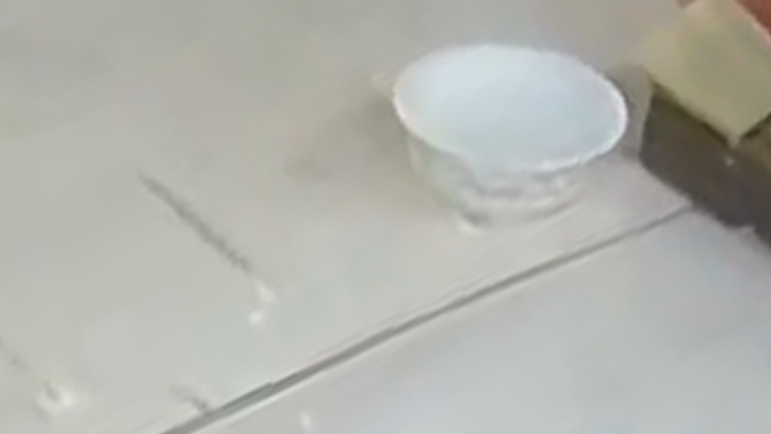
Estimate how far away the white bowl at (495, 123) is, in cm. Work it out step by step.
Edges: (392, 109), (627, 109)
True size: about 11.9 cm
Size in pixels = 627 - 392 = 235 px
Focal length: about 1950 px
Depth = focal length * true size / size in pixels = 1950 * 11.9 / 235 = 98.7 cm
